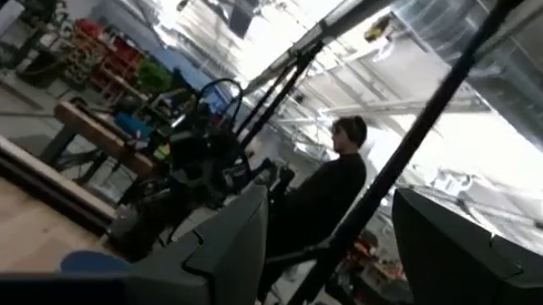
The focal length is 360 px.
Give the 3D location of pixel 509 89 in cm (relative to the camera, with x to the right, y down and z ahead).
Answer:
(182.6, -48.5, 257.8)

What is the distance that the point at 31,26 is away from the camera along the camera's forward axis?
5.032m

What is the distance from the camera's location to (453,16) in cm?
245.3

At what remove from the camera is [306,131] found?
5563 mm

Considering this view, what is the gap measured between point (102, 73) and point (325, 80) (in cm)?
315.2

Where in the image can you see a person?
(334, 180)

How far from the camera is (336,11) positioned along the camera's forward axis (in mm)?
2788

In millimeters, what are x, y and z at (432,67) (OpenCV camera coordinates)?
(1682, -890, 3579)

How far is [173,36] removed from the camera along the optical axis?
218.12 inches

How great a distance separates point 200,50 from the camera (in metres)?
5.605

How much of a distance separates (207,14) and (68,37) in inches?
75.67

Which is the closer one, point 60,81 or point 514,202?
point 514,202

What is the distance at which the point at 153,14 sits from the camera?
5.474 meters

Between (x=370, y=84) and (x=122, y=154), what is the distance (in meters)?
3.712

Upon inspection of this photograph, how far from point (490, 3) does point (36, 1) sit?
217.80 inches

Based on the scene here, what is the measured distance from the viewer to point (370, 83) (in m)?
4.730

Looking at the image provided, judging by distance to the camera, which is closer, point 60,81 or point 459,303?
point 459,303

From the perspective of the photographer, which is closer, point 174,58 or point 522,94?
point 522,94
